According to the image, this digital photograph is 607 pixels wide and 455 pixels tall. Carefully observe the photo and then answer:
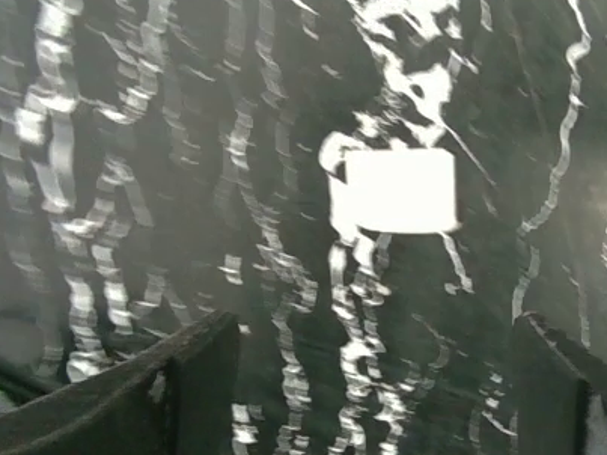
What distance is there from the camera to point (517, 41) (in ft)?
0.787

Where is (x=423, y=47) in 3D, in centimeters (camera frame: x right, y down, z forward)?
(4.9, -7.3, 26.2)

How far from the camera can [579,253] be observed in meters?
0.249

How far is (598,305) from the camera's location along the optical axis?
250 mm

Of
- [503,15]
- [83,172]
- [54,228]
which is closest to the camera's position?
[503,15]

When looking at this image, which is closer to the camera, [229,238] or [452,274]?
[452,274]

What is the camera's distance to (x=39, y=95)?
1.331 ft

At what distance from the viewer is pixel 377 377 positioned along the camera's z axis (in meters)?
0.326

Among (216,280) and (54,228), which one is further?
(54,228)

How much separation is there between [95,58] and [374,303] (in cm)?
19.9

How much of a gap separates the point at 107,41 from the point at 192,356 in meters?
0.282

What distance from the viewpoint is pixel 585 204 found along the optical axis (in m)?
0.242

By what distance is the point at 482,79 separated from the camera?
9.92 inches

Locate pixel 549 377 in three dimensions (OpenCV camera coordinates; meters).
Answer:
(0.041, 0.025, 0.104)

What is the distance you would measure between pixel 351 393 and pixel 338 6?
19.0 centimetres

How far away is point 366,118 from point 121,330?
9.14 inches

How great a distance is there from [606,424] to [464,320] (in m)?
0.215

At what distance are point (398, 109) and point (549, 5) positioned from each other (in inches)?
2.93

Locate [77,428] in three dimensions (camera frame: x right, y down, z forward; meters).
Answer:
(-0.028, 0.025, 0.085)

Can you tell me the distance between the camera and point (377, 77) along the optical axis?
278mm

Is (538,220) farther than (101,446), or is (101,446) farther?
(538,220)

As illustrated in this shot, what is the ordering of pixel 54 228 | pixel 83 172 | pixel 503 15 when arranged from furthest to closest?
pixel 54 228
pixel 83 172
pixel 503 15

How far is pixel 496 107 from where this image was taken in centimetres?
25.2
